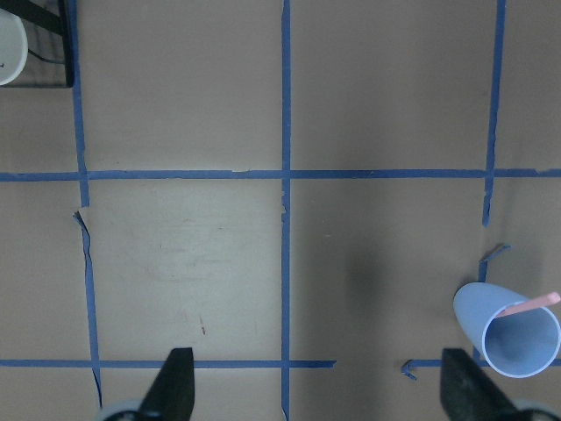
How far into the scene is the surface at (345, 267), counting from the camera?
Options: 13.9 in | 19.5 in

19.5 in

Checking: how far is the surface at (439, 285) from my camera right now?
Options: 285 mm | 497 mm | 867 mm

497 mm

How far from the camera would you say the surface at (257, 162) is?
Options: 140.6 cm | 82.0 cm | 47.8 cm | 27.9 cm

47.8 cm

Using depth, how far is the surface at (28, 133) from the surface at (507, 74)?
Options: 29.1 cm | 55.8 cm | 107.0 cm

55.8 cm

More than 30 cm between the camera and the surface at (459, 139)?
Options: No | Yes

Yes

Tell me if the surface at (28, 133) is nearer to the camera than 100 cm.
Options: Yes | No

Yes

